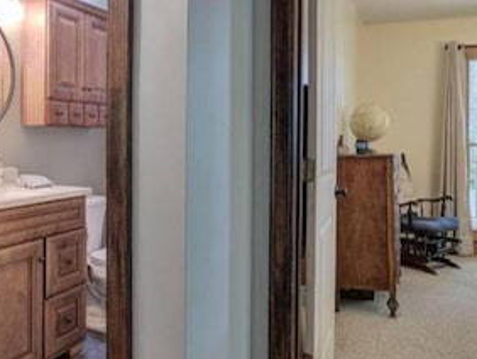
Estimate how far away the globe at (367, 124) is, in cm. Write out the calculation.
Edge pixels: (349, 122), (390, 122)
Real size ≈ 29.8 cm
Size in pixels = 390 - 349 = 41 px
Focal length ≈ 490 px
Depth = focal length * real size / size in pixels = 490 * 29.8 / 41 = 356.1 cm
